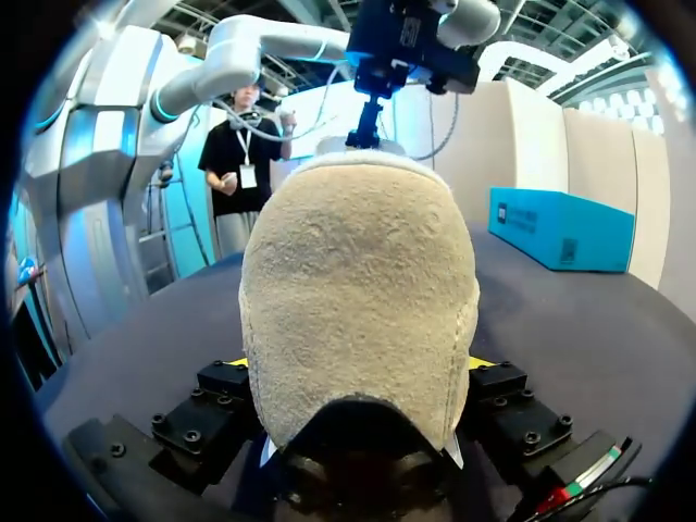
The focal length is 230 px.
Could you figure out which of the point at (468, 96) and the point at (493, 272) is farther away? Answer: point at (468, 96)
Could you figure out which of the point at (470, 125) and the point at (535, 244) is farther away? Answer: point at (470, 125)
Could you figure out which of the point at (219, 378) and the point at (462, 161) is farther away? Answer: point at (462, 161)
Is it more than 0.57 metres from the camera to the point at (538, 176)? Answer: yes
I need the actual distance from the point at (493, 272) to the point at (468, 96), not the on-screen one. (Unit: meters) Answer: 1.81
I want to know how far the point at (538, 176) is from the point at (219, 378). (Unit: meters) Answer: 2.02
